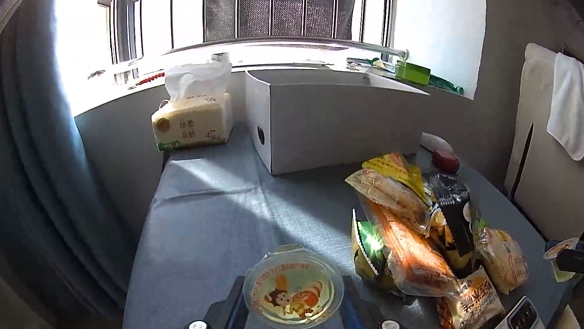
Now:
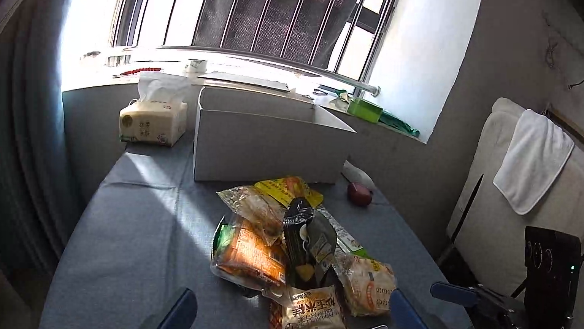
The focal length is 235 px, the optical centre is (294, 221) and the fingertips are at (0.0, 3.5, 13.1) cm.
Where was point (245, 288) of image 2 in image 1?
[405, 295]
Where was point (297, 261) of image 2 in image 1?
[463, 248]
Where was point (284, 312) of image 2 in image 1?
[453, 310]
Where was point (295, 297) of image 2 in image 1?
[460, 289]
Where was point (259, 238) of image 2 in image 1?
[411, 230]
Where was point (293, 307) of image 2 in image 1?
[463, 302]
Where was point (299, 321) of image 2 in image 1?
[471, 315]
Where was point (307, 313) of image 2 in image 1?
[476, 305]
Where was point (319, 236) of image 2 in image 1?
[476, 214]
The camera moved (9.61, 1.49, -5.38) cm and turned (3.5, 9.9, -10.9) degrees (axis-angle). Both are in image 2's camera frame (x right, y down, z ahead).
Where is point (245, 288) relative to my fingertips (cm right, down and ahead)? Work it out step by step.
In image 1: (405, 295)
Lens distortion: too large to triangulate
Depth by eye ≈ 23.6 cm
Right of the camera ≈ -5.2 cm
Down from the camera ≈ 7.0 cm
From the fingertips = (right, down, depth) - fingertips = (-5.2, 7.0, 23.6) - (0.0, 3.5, 13.1) = (-5.2, 3.5, 10.5) cm
Is that point where the fingertips would close? no
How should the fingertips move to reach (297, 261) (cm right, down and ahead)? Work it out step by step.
In image 1: (463, 248)
Lens distortion: too large to triangulate
Depth by eye ≈ 22.4 cm
Right of the camera = (x - centre x) · depth / focal length = (297 - 294) · 22.4 / 235 = 0.3 cm
Down from the camera = (y - centre y) · depth / focal length = (261 - 221) · 22.4 / 235 = 3.8 cm
From the fingertips = (right, down, depth) - fingertips = (0.3, 3.8, 22.4) - (0.0, 3.5, 13.1) = (0.3, 0.3, 9.3) cm
Is that point where the fingertips would close? no
